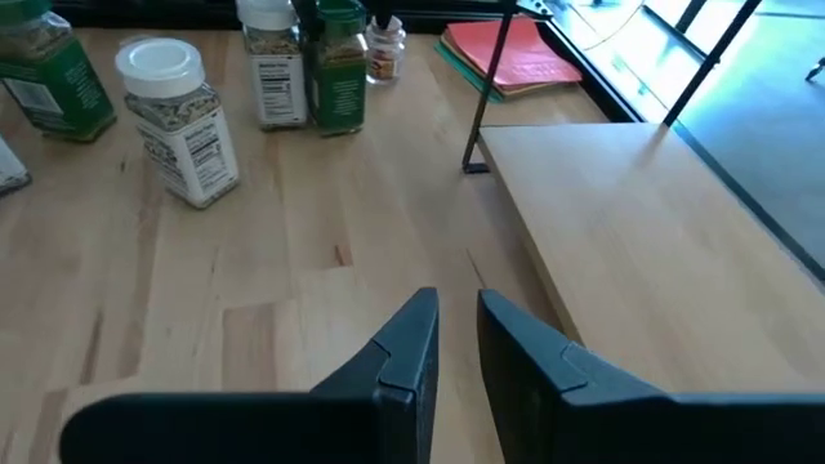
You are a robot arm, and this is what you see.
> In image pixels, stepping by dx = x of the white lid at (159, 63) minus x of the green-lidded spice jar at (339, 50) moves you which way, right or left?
left
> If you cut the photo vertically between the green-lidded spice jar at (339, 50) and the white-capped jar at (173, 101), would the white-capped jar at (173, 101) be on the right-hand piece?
no
